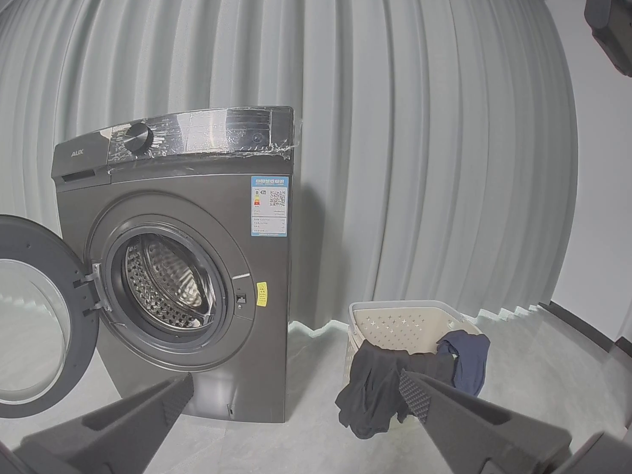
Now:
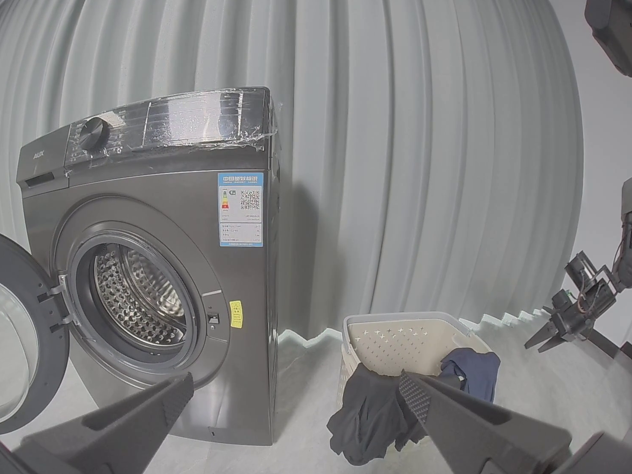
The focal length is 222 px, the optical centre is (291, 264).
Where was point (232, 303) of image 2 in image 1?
[259, 284]
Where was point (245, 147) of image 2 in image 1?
[274, 156]
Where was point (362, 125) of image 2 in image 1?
[365, 131]
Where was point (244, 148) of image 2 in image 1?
[273, 156]
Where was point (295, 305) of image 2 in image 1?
[302, 295]
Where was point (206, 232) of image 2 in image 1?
[240, 223]
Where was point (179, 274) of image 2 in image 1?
[212, 259]
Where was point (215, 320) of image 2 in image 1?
[242, 300]
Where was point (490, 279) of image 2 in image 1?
[486, 275]
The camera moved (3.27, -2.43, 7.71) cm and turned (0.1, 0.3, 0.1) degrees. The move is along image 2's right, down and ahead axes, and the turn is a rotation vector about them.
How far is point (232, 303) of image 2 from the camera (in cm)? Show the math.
Match in image 1: (259, 284)
Lens distortion: small
Without the rotation = (259, 284) rotated by (-0.1, -0.3, -0.1) degrees = (258, 284)
Parallax in x = 258 - 232 = 26 px
Pixels from centre = 258 - 291 = -33 px
Depth = (focal length * move right - pixels from centre * move ahead) / parallax = (222 * 3.27 - (-33) * 7.71) / 26 = (725.94 - (-254.43)) / 26 = 980.37 / 26 = 37.7 cm
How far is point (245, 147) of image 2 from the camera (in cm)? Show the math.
Match in image 1: (274, 156)
Lens distortion: too large to triangulate
Depth by eye ≈ 28.4 cm
